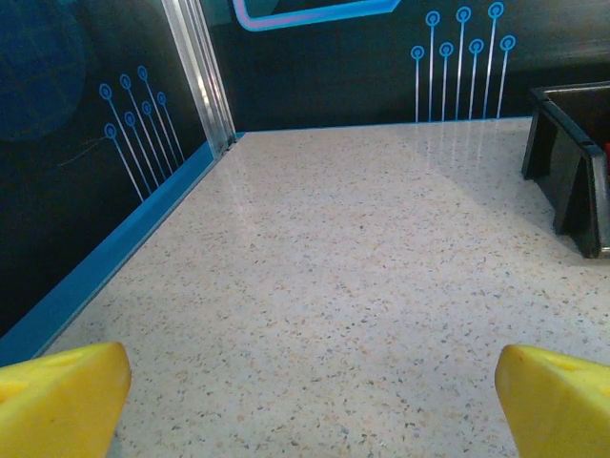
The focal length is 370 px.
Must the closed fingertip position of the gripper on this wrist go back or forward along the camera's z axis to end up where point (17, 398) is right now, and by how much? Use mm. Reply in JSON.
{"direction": "back", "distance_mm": 29}

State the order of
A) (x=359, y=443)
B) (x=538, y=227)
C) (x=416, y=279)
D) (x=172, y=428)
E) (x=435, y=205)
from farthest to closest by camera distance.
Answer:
(x=435, y=205), (x=538, y=227), (x=416, y=279), (x=172, y=428), (x=359, y=443)

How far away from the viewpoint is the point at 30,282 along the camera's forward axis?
0.353 meters

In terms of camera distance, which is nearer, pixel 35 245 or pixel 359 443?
pixel 359 443

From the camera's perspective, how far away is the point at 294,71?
1.832ft

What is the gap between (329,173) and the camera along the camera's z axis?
0.446 meters

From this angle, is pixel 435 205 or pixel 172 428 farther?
pixel 435 205

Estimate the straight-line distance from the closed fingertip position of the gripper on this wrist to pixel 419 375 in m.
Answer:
0.153

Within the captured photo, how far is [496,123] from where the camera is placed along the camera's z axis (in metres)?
0.479

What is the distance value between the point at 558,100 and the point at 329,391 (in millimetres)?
329

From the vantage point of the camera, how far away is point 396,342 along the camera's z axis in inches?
9.52

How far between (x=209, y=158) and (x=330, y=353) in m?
0.449

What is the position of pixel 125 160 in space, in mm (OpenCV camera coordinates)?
(-223, -84, 458)

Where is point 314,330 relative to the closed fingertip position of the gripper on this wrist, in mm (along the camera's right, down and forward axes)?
(5, 37, 167)

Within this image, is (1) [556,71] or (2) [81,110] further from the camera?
(1) [556,71]

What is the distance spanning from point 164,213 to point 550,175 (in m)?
0.415

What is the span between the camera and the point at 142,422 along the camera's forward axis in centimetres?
22.5

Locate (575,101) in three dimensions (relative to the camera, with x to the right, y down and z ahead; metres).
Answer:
(0.249, -0.117, 0.337)

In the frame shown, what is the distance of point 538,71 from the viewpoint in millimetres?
477

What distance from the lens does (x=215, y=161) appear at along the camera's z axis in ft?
1.762

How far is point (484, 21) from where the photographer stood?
0.462m

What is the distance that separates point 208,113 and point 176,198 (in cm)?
17.1

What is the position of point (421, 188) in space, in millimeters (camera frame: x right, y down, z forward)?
(121, -41, 385)

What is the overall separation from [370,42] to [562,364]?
1.704ft

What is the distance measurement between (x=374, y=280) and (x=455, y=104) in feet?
1.173

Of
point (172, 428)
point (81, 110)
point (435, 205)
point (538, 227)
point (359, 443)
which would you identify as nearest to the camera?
point (359, 443)

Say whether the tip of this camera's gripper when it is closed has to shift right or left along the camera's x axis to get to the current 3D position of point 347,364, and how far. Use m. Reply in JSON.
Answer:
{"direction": "right", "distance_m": 0.026}
